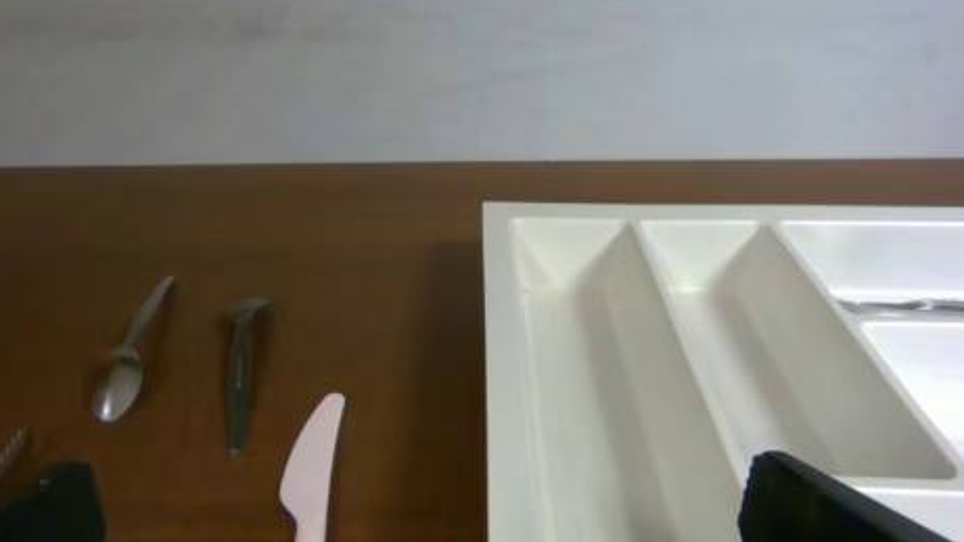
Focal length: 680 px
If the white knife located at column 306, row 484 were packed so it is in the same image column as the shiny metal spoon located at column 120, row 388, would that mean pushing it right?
no
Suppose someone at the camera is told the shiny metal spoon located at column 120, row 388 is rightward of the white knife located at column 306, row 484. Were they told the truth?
no
